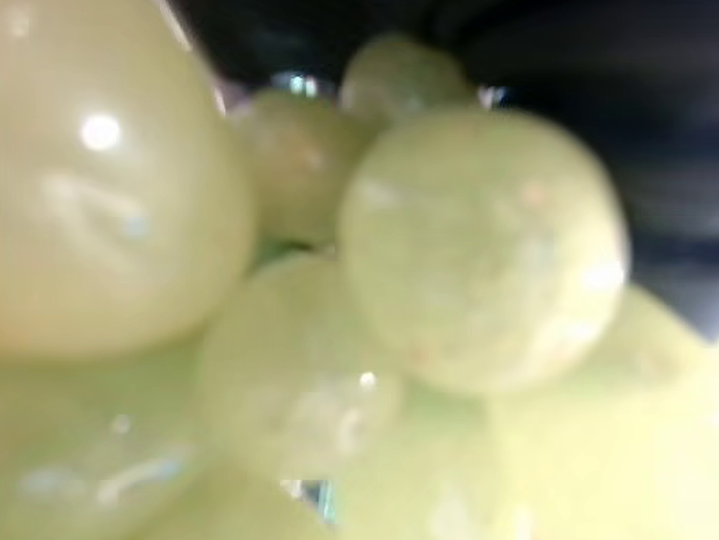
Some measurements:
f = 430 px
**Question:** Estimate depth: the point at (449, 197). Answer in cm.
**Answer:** Approximately 5.5 cm.

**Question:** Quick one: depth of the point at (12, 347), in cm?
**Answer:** About 5.9 cm.

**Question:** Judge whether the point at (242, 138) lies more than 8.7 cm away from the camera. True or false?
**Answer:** false

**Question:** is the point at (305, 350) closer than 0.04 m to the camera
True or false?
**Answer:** false

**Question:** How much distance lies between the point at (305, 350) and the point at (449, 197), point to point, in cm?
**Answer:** Estimated: 2.9 cm.

